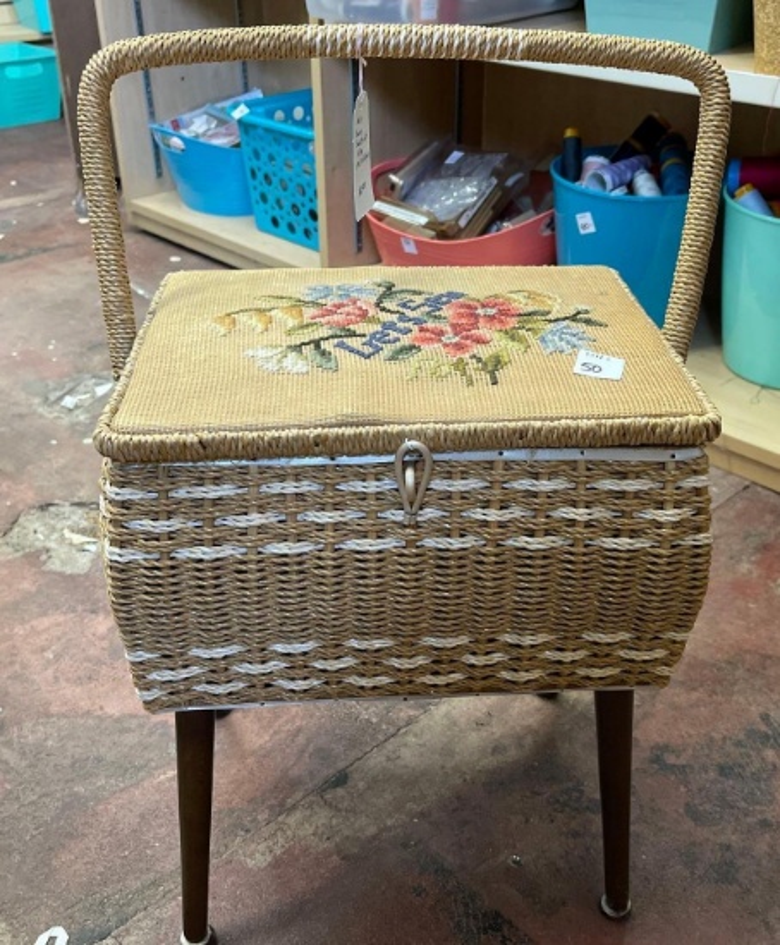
<question>Now find how far the metal clasp latch @ column 411, row 480 is from the wicker sewing basket @ column 401, row 444.</question>
<answer>23 mm</answer>
<question>Which is the bigger of the two objects in reality, the metal clasp latch or the embroidered basket lid?
[1] the embroidered basket lid
[2] the metal clasp latch</question>
<answer>1</answer>
<question>Depth reading at the metal clasp latch?
[1] 101 mm
[2] 428 mm
[3] 879 mm
[4] 208 mm</question>
<answer>3</answer>
<question>will need to grip the wicker sewing basket, how wide is it
[1] 79 mm
[2] 169 mm
[3] 778 mm
[4] 363 mm</question>
<answer>4</answer>
